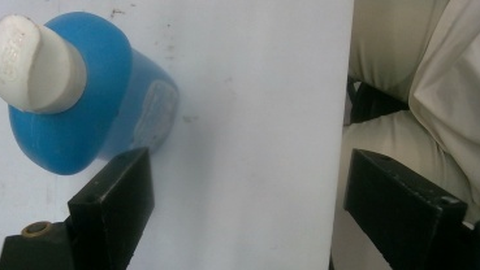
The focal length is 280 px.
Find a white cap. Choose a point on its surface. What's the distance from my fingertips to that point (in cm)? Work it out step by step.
Where the fingertips would meet: at (245, 174), depth ~ 11.4 cm
White cap: at (33, 62), depth ~ 9.8 cm
Forward = object depth - fingertip depth = 9.8 - 11.4 = -1.6 cm
Right of the fingertips ~ -7.6 cm
Down from the fingertips ~ -4.0 cm
Distance = sqrt(forward**2 + right**2 + down**2) = sqrt((-1.6)**2 + (-7.6)**2 + (-4.0)**2) = 8.7 cm
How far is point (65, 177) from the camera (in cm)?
29.7
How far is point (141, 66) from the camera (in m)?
0.159
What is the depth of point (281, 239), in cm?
30.0
